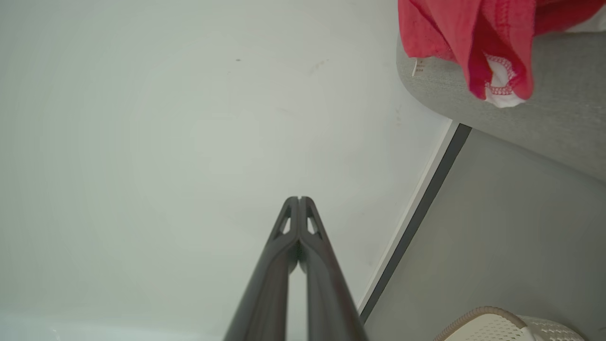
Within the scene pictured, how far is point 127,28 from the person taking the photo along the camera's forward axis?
43.5 centimetres

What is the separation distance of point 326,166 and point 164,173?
16.41 inches

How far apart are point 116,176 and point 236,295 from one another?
53.7 cm

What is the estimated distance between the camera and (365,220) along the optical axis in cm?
70.4

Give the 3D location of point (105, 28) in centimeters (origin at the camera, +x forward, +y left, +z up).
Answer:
(43.1, 37.6, 31.6)

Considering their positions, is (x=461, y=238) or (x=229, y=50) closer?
(x=229, y=50)

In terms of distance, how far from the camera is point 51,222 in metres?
0.625

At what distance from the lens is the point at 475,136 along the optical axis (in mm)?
571

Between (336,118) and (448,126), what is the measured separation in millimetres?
297

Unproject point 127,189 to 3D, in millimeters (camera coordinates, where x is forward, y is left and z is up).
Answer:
(600, 448, 0)

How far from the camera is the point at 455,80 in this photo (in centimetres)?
23.6

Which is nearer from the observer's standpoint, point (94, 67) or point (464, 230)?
point (94, 67)

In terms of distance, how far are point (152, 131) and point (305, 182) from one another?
1.272 feet

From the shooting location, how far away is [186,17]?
43.6 cm

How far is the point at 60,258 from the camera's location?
689 millimetres

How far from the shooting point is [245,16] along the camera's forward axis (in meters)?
0.442

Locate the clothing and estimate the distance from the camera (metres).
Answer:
(477, 42), 0.132 metres

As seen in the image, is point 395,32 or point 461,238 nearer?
point 395,32
